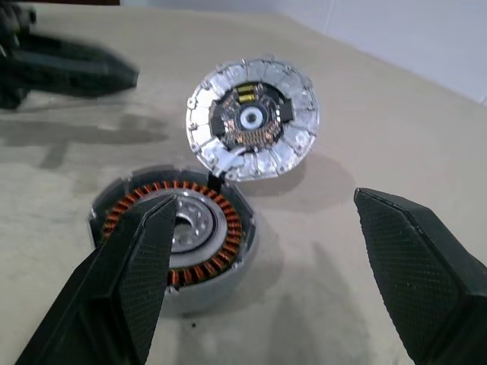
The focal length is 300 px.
Operator: Is the round silver-grey disc too wide to fit in the gripper, which opens to 22 centimeters? (Y/N)
Robot: N
Operator: If the fingers spread to 6 centimeters, is the lid narrow enough for them? (Y/N)
Robot: N
Operator: Express, in the camera's frame, the shift needed to bring the lid seen at (253, 114) to the location of the round silver-grey disc seen at (240, 163): left/right, up/down, forward/back.
Robot: 0.9 centimeters to the left; 3.5 centimeters down; 1.0 centimeters back
